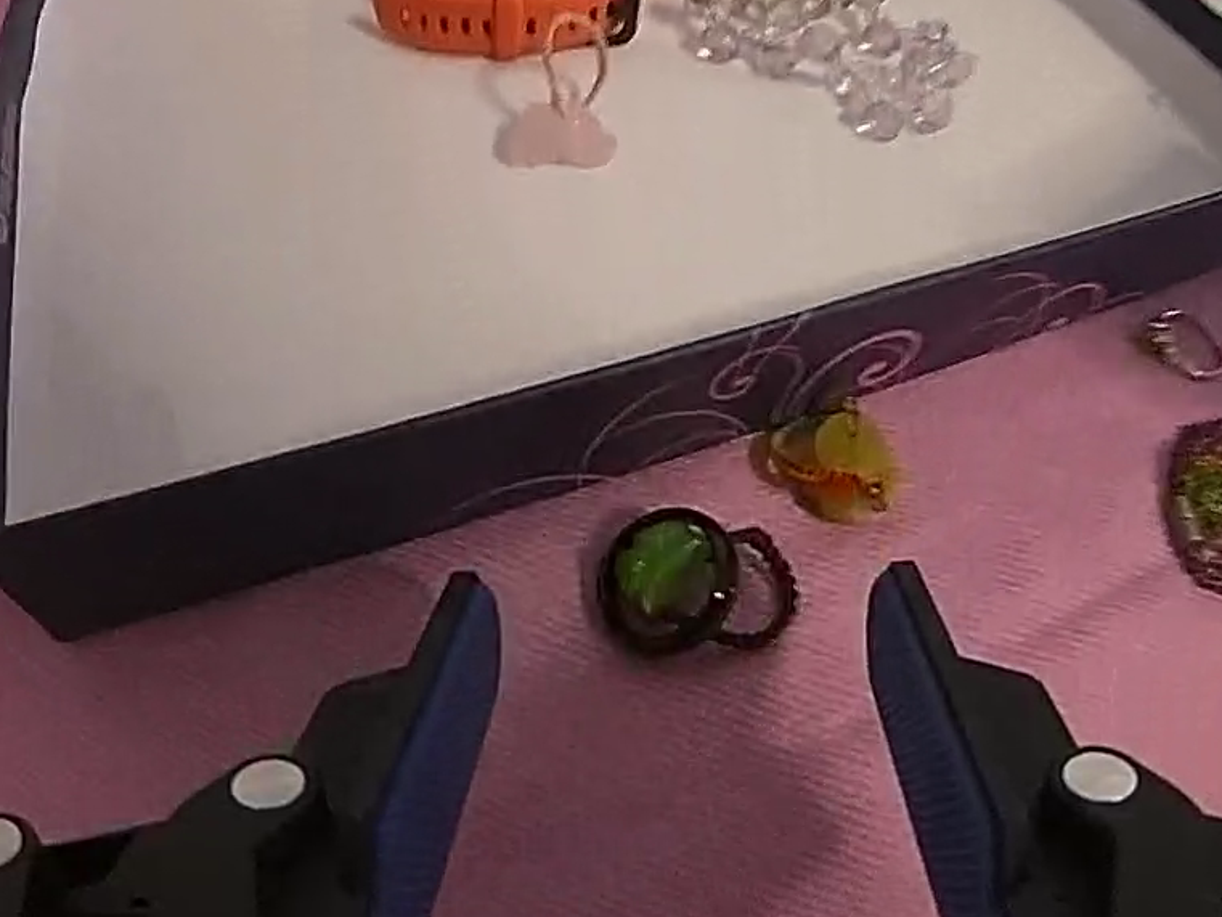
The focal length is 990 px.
The pink charm at column 556, row 116 has a depth from the camera of 21.2 centimetres.
The real width of the yellow pendant at column 834, row 468 is roughly 1.9 centimetres.
Measured point to point, the dark shallow tray at column 513, row 456 and the yellow pendant at column 834, row 468 are 5.1 centimetres apart.
Looking through the camera, the dark shallow tray at column 513, row 456 is about 13.9 centimetres away.
